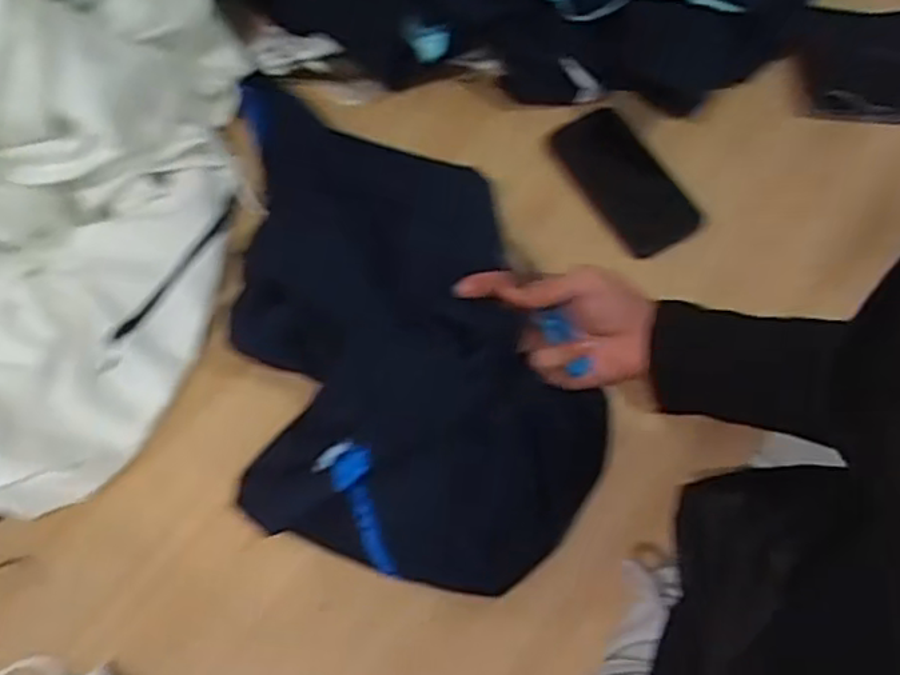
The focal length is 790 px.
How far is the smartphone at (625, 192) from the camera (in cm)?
71.2
